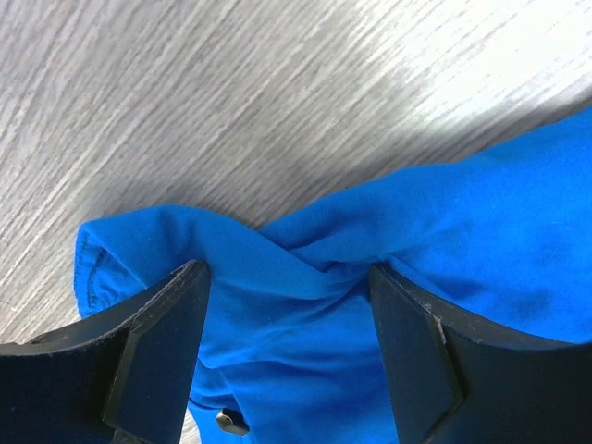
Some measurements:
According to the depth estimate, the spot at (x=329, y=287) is 14.5 cm from the camera.
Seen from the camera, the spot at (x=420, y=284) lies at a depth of 13.9 cm.
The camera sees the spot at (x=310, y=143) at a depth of 13.1 cm.
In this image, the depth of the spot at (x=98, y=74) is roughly 12.3 cm.
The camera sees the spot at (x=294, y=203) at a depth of 14.3 cm.
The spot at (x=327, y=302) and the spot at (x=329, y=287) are 0.9 cm apart.
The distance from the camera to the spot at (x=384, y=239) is 13.2 cm.
